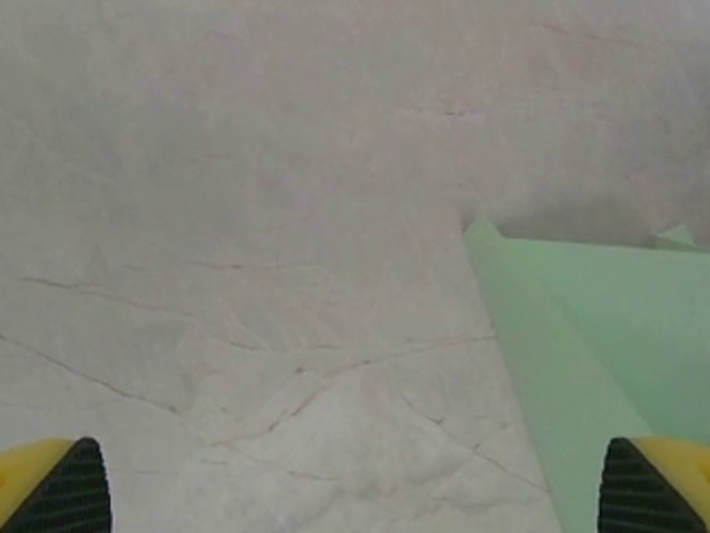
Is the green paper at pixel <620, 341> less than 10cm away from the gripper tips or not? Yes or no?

no

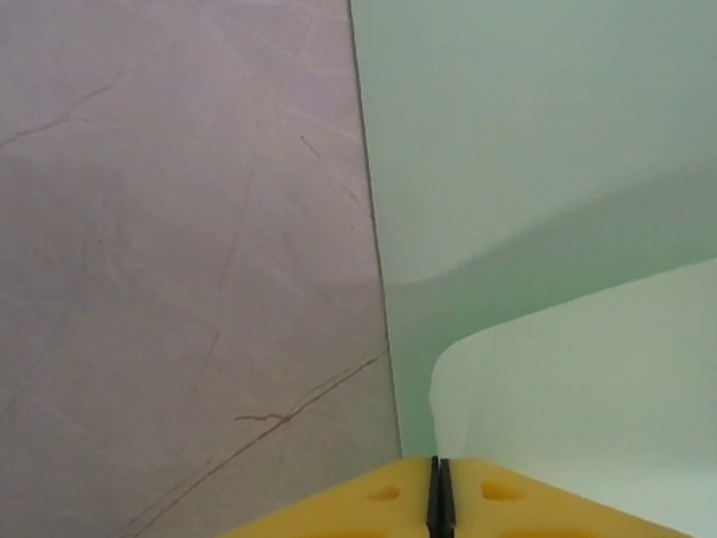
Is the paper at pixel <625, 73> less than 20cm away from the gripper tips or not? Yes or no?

yes

